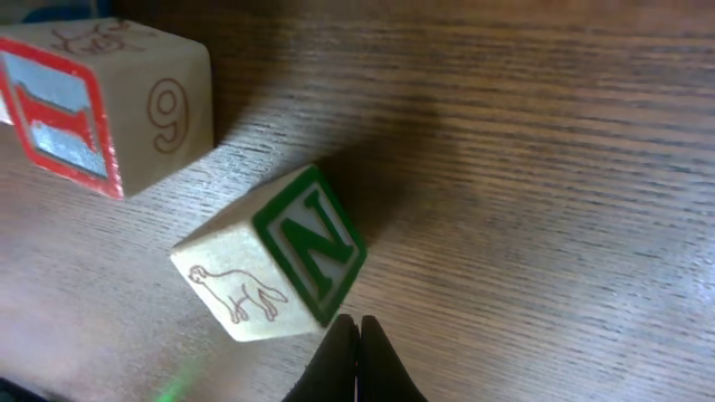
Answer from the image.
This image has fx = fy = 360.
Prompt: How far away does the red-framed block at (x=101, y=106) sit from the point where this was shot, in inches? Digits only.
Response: 3

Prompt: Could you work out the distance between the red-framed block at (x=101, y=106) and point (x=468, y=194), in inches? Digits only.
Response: 3

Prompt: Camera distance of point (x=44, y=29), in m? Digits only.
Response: 0.07

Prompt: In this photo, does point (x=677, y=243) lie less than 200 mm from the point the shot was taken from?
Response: Yes.

